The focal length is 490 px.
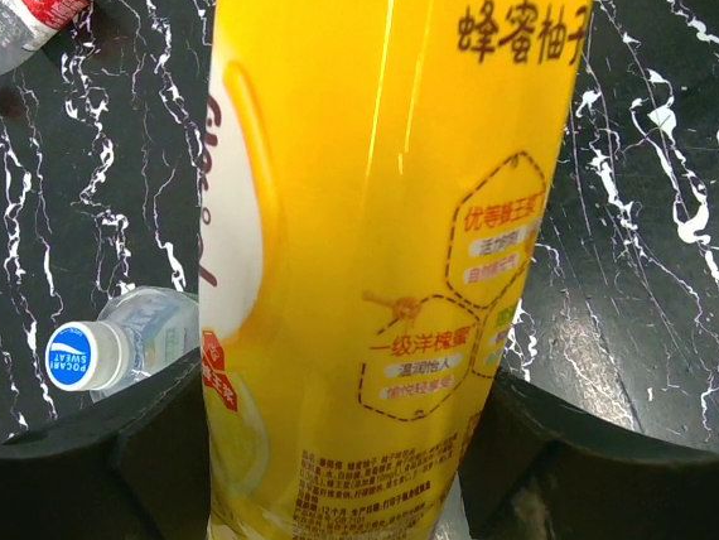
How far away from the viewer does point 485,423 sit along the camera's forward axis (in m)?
0.105

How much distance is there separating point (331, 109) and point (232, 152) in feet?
0.058

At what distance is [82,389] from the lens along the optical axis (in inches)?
8.06

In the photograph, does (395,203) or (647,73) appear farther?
(647,73)

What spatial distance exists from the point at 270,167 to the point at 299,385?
3.4 centimetres

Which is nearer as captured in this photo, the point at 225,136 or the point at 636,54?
the point at 225,136

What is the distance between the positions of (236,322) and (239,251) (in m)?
0.012

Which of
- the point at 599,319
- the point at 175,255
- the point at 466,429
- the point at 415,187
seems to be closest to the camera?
the point at 415,187

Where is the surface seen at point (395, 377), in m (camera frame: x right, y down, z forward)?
(0.005, 0.016, 0.074)

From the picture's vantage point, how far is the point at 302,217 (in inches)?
2.67

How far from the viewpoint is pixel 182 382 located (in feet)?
0.334

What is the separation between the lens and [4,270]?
1.621 ft

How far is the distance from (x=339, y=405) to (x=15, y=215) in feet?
1.832

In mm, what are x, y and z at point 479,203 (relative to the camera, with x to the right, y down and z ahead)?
(16, -9, 67)

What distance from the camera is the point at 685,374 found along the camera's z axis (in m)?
0.308

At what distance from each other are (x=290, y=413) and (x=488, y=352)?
0.035m

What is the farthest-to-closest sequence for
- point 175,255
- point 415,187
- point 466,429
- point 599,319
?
point 175,255 > point 599,319 > point 466,429 > point 415,187

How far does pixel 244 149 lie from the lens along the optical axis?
0.229 ft

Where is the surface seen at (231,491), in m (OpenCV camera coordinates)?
(-0.026, 0.045, 0.097)

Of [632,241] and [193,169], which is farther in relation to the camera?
[193,169]

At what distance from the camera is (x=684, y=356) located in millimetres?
310

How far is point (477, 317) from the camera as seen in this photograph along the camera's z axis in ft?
0.248

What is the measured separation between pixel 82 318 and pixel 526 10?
491mm
